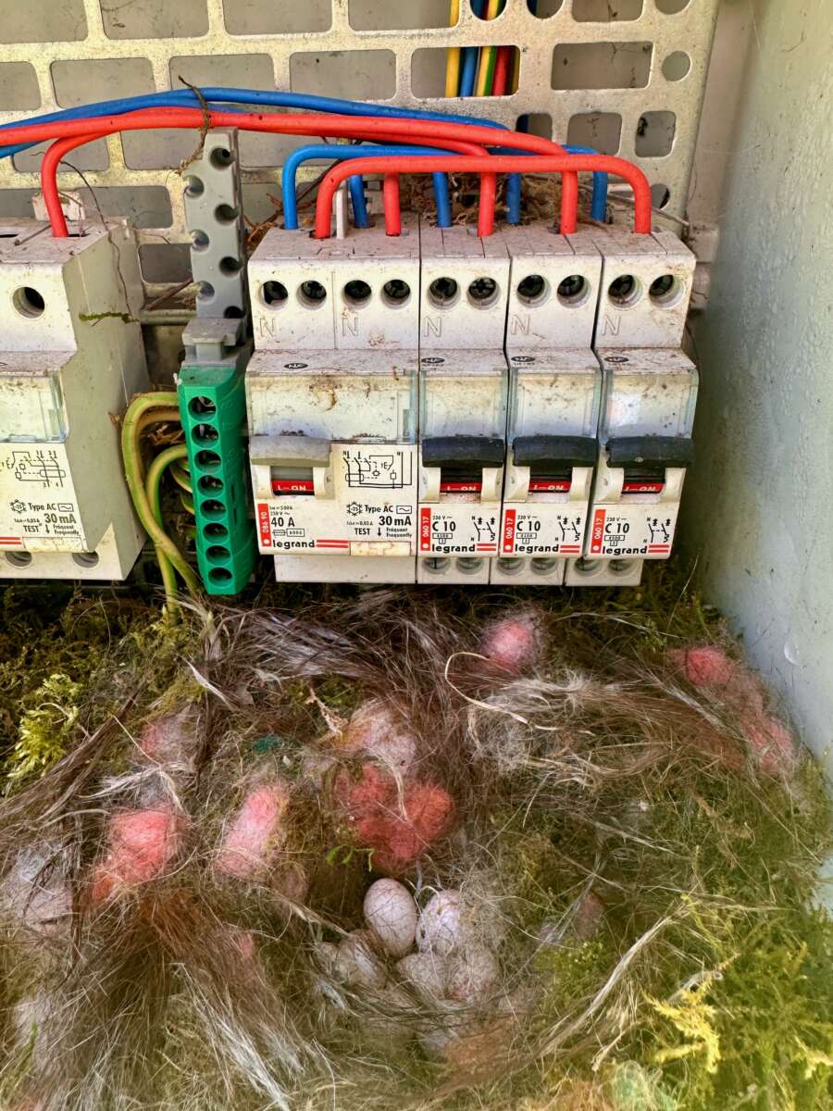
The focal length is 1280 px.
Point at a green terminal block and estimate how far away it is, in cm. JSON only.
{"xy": [218, 463], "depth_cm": 27.2}
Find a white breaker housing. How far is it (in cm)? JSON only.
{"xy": [548, 404], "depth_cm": 26.1}
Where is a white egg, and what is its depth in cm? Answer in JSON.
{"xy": [391, 916], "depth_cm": 24.2}
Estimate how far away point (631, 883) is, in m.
0.24
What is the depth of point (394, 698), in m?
0.28
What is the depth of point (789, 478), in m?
0.27
